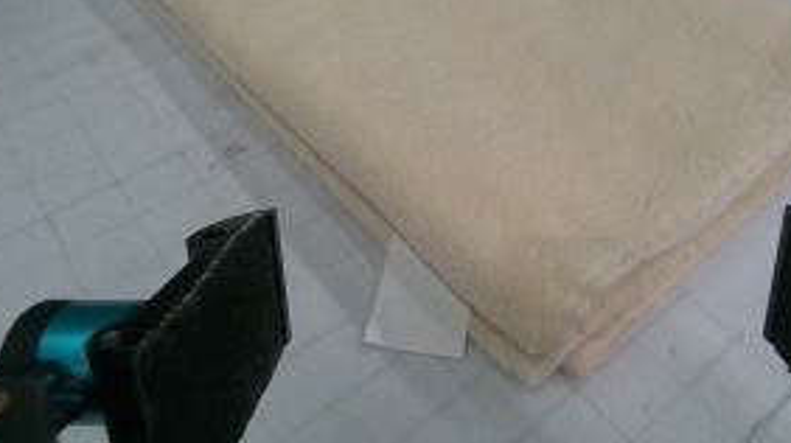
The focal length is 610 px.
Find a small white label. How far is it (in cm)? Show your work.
Position in the image: (419, 309)
Edge pixels: (379, 289), (468, 312)
Span in the image = √((468 − 379)² + (312 − 289)²) = 92 px
True span ≈ 2.8 cm
Distance = focal length × true span / span in the image = 610 × 2.8 / 92 = 18.6 cm
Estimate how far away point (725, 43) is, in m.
0.218
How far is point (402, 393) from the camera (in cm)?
16.5
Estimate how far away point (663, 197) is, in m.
0.176
